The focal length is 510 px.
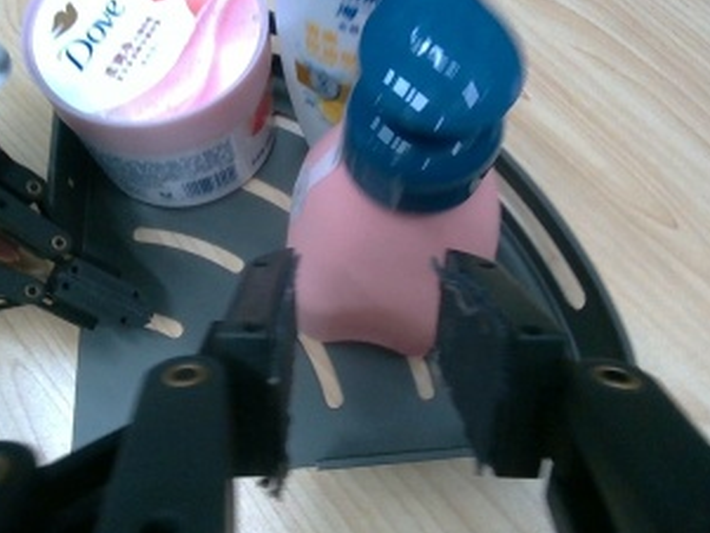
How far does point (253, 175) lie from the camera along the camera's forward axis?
252 mm

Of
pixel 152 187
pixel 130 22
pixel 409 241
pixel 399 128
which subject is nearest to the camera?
pixel 399 128

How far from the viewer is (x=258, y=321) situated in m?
0.080

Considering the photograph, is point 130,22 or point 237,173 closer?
point 130,22

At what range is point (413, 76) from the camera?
0.097 metres

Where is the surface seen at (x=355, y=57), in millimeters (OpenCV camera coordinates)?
(0, -72, 178)

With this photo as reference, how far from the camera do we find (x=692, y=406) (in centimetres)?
23.2

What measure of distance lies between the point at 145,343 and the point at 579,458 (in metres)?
0.196

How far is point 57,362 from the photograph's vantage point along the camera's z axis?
215 mm

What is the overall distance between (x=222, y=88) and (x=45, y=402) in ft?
0.498

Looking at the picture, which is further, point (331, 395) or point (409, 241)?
point (331, 395)

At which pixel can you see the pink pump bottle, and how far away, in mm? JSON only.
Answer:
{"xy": [402, 255], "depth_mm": 157}

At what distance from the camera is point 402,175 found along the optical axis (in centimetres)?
11.0

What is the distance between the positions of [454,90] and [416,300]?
3.06 inches

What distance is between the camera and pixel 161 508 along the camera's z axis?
0.049 metres

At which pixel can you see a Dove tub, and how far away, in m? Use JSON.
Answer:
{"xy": [161, 90], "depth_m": 0.182}

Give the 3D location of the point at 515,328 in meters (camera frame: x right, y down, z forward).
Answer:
(0.024, 0.009, 0.078)

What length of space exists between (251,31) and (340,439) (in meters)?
0.167

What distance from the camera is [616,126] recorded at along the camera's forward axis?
0.281 meters
